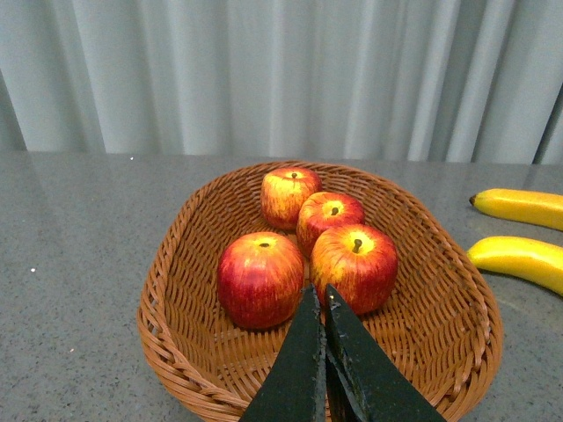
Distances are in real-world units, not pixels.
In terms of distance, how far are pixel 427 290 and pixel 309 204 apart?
129 millimetres

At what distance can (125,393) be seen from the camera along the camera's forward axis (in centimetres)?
23.8

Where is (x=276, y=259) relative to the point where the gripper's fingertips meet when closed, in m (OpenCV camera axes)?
(-0.012, 0.010, 0.151)

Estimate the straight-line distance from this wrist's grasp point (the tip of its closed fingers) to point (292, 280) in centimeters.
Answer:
15.3

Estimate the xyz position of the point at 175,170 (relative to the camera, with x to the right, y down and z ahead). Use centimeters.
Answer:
(-18.0, -7.8, 59.7)

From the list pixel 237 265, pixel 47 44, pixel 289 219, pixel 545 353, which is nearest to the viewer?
pixel 237 265

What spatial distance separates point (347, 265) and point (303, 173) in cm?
15.9

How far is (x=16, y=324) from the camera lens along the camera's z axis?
0.29m

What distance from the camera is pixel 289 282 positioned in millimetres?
251

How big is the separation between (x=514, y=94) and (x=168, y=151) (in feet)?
2.13

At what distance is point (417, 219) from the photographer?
1.103 ft

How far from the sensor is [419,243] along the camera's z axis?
31.8 centimetres

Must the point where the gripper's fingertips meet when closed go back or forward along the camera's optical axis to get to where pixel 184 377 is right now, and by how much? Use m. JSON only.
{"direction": "forward", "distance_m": 0.077}

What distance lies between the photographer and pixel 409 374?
24.1 cm

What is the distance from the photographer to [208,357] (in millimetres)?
241

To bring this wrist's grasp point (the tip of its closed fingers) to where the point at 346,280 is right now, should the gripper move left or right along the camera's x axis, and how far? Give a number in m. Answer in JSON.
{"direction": "right", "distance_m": 0.039}

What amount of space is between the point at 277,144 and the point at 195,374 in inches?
20.60

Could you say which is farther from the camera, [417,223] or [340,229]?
[417,223]

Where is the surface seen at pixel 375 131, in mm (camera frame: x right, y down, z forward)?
(175, -158, 655)

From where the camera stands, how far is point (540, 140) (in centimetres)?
64.9

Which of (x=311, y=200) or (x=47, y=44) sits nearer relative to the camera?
(x=311, y=200)

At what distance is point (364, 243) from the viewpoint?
27.3 cm

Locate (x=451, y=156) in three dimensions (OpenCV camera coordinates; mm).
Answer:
(324, -113, 665)

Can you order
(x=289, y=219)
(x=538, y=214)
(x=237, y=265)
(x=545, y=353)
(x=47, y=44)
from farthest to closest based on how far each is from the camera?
(x=47, y=44)
(x=538, y=214)
(x=289, y=219)
(x=545, y=353)
(x=237, y=265)

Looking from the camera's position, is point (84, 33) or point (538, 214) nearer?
point (538, 214)

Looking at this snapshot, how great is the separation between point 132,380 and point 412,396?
0.24m

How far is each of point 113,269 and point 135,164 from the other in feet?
1.01
